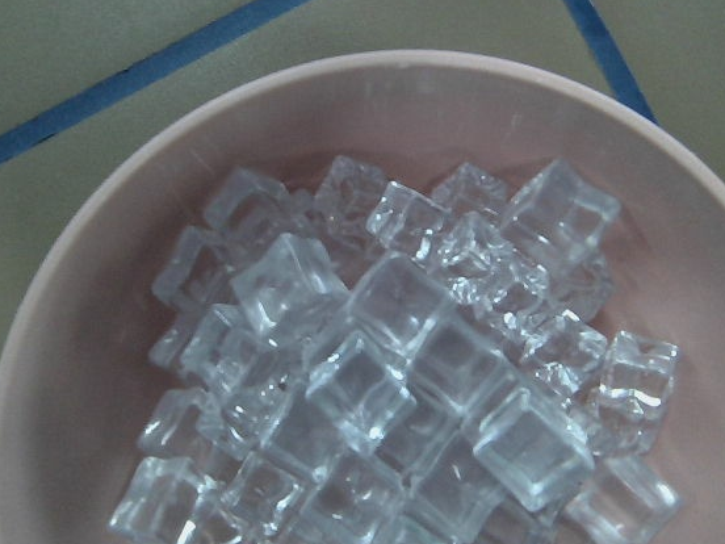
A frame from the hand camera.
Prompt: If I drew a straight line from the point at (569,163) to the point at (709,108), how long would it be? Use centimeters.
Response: 11.3 cm

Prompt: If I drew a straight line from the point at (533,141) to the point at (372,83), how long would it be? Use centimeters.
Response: 4.9 cm

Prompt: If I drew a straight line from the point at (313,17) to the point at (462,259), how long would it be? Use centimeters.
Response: 12.2 cm

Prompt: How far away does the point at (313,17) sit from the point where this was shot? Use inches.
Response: 9.4 in

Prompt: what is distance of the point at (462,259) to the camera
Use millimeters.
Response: 183 mm

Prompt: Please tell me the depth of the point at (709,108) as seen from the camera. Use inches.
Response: 9.5 in

